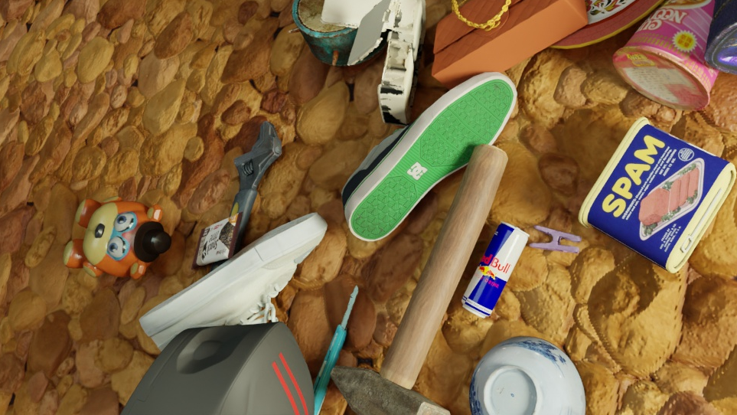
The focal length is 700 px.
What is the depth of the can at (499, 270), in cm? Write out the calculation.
Edge pixels: (516, 227), (472, 313)
Physical size across the line of sight ≈ 9.7 cm
Apparent size = √((516 - 472)² + (313 - 227)²) = 97 px
Depth = focal length · physical size / apparent size = 700 · 9.7 / 97 = 70.0 cm
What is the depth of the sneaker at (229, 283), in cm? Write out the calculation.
Edge pixels: (152, 341), (327, 225)
Physical size across the line of sight ≈ 24.6 cm
Apparent size = √((327 - 152)² + (341 - 225)²) = 210 px
Depth = focal length · physical size / apparent size = 700 · 24.6 / 210 = 82.0 cm
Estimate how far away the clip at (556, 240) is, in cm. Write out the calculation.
Edge pixels: (534, 227), (581, 239)
Physical size across the line of sight ≈ 4.9 cm
Apparent size = √((581 - 534)² + (239 - 227)²) = 49 px
Depth = focal length · physical size / apparent size = 700 · 4.9 / 49 = 70.0 cm
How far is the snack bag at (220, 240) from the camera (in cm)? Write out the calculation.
Edge pixels: (240, 213), (194, 267)
Physical size across the line of sight ≈ 8.7 cm
Apparent size = √((240 - 194)² + (267 - 213)²) = 71 px
Depth = focal length · physical size / apparent size = 700 · 8.7 / 71 = 85.8 cm
